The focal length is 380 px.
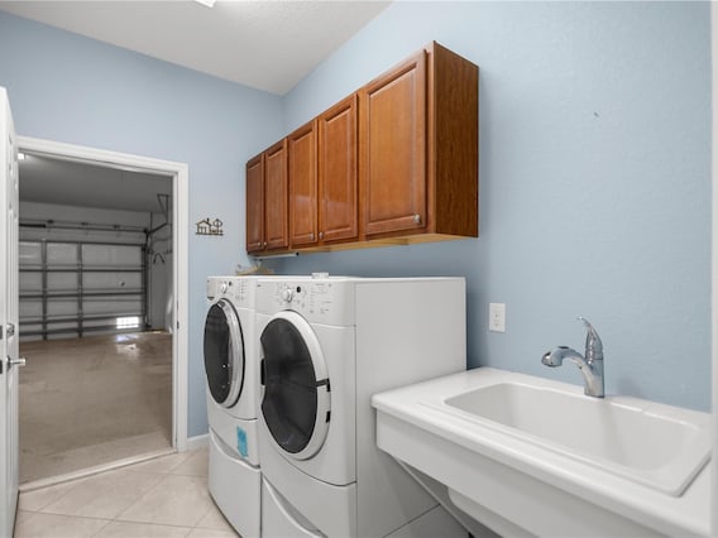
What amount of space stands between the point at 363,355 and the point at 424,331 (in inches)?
12.5

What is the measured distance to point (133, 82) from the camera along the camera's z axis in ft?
8.49

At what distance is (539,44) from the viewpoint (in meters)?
1.51

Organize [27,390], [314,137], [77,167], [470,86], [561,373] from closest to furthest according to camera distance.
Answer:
[561,373], [470,86], [314,137], [27,390], [77,167]

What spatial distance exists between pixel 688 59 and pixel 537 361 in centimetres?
110

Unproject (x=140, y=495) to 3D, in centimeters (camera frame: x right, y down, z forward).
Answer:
(-126, 131, 217)

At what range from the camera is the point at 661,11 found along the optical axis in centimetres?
118

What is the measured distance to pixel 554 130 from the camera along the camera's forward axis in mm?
1456

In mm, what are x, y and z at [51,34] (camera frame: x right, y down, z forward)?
(-1904, -1452, 2326)

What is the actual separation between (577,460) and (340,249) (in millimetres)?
1875

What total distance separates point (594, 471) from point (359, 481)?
0.76 metres

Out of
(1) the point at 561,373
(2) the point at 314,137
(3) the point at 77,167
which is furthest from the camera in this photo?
(3) the point at 77,167

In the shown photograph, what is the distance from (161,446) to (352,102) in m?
2.72

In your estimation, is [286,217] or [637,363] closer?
[637,363]

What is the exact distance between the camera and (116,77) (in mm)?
2527

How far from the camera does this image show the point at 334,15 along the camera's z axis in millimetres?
2273

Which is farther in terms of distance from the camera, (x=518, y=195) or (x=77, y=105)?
(x=77, y=105)

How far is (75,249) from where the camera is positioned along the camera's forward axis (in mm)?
7681

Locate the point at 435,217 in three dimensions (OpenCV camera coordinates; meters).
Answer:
(0.31, -0.21, 1.53)

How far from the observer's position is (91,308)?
26.0 ft

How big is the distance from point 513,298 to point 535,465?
864 millimetres

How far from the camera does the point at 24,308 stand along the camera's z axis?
7.15 meters

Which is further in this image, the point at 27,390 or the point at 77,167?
the point at 77,167
